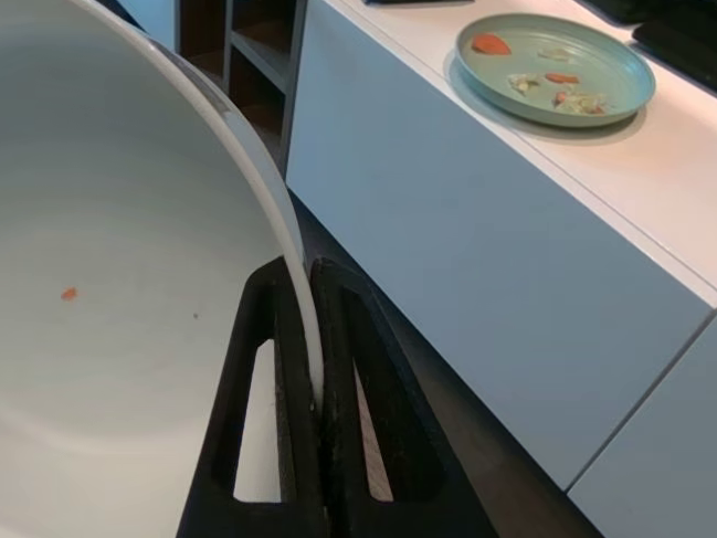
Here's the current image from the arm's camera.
Operator: distance camera the spot at pixel 640,439
Answer in millimetres.
Robot: 693mm
Operator: distance camera the spot at pixel 402,221
Answer in millimetres.
Robot: 878mm
Operator: distance camera the spot at pixel 432,251
Answer in millimetres.
Robot: 852mm
Operator: distance camera the spot at pixel 410,203
Answer in millimetres.
Robot: 855mm
Operator: distance camera the spot at pixel 270,106
Answer in millimetres.
Robot: 1192mm
